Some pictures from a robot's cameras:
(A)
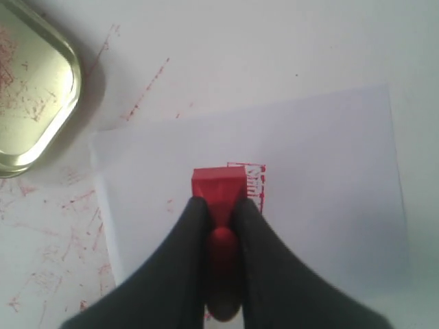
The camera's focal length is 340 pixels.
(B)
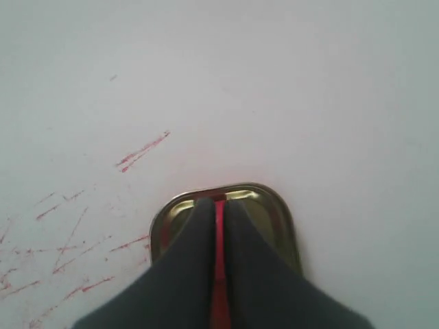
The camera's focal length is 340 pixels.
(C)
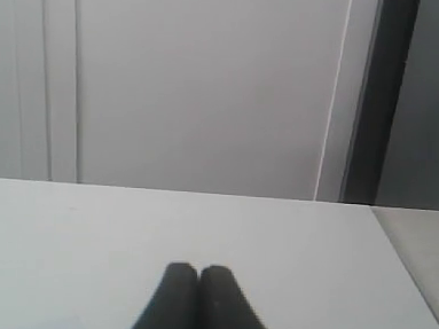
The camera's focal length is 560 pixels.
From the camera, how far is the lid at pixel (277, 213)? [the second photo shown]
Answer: 20.9 centimeters.
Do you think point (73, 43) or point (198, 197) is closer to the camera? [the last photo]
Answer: Point (198, 197).
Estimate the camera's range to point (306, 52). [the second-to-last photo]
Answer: 23.6 centimeters.
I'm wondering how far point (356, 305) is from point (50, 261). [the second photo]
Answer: 18.6 centimeters.
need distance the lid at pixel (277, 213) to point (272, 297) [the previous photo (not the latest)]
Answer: 14.4 centimeters.
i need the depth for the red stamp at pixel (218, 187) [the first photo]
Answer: 11.5 centimeters.
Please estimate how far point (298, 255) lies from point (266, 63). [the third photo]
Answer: 51.9 centimeters.
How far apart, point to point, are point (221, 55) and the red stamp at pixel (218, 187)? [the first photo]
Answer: 8.9 centimeters.
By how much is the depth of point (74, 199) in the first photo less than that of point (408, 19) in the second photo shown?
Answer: 6.1 centimeters.
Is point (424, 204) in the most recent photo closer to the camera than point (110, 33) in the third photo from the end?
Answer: No.
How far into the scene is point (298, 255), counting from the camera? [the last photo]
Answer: 67.8 centimeters.
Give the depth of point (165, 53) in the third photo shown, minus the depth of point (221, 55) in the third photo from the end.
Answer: 91.2 centimeters.
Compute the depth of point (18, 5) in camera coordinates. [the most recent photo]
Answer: 105.4 centimeters.
